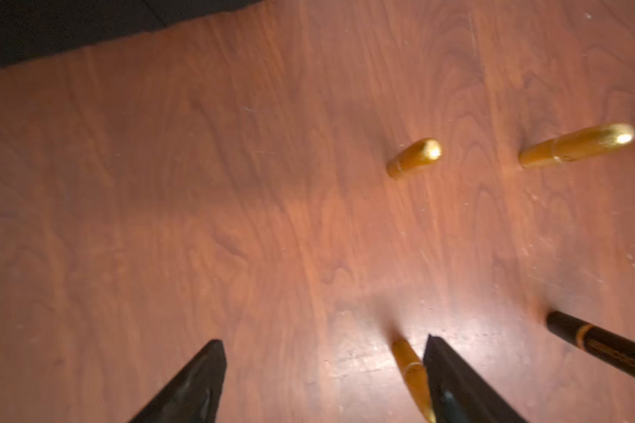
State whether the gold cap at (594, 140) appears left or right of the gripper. Right.
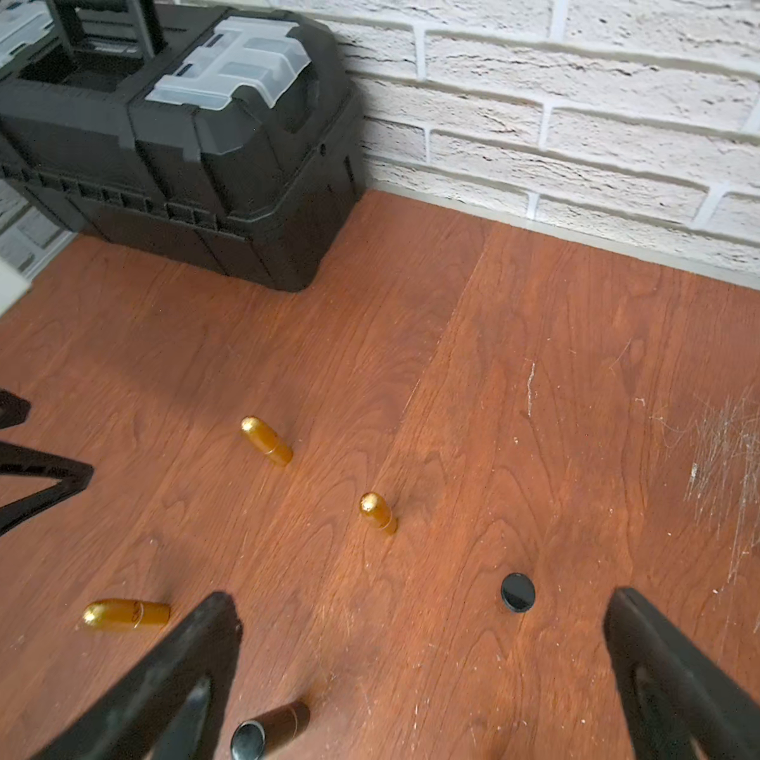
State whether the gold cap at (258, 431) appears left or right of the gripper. Left.
